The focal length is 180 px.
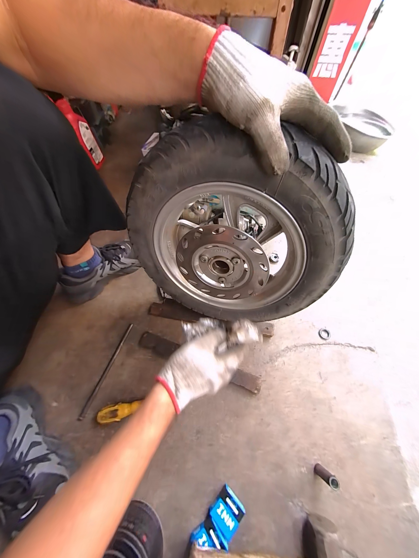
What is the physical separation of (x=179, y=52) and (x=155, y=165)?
0.105 m

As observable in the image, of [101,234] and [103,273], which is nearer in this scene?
[103,273]

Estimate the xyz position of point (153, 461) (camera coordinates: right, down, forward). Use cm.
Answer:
(-11.8, 38.7, 37.7)

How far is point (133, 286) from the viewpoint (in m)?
0.571

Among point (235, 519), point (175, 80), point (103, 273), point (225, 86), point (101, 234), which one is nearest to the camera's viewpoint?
point (225, 86)

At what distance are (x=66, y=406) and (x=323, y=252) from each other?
0.640m

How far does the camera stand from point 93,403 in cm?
43.4

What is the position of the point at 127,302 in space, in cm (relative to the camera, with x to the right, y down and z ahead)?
(-25.1, 7.2, 54.5)

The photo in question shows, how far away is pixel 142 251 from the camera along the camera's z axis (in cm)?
35.7

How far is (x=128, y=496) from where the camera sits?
179 mm

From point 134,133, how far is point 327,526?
1.488 meters

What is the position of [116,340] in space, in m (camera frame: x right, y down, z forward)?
(-0.258, 0.171, 0.493)

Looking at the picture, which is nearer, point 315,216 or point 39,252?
point 315,216

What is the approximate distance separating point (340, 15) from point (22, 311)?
4.874 feet

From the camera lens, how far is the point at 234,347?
0.274 meters

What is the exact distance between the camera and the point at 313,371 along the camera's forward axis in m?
0.449

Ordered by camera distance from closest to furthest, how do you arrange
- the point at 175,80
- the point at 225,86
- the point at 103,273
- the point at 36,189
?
the point at 225,86
the point at 175,80
the point at 36,189
the point at 103,273

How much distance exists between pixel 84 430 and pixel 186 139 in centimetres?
61.3

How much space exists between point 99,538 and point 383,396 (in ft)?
1.913

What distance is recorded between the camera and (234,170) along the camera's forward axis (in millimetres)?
216

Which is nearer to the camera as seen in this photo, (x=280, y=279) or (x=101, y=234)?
(x=280, y=279)

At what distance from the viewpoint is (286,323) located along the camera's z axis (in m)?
0.505

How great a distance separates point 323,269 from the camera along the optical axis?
0.898 feet
